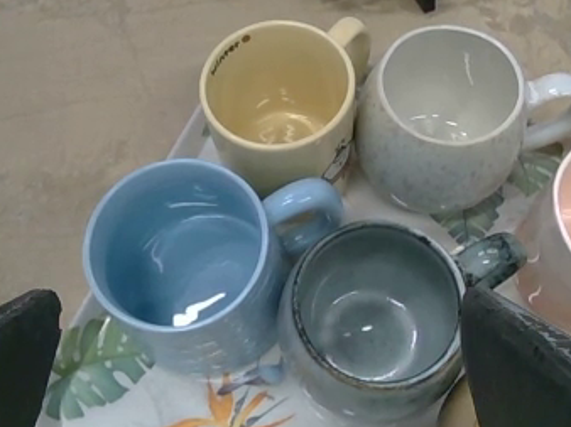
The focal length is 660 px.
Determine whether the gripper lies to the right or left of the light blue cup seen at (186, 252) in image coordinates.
right
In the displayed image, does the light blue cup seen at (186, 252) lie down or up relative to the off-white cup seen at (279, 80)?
down
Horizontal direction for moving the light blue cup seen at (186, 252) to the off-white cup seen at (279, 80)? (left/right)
right
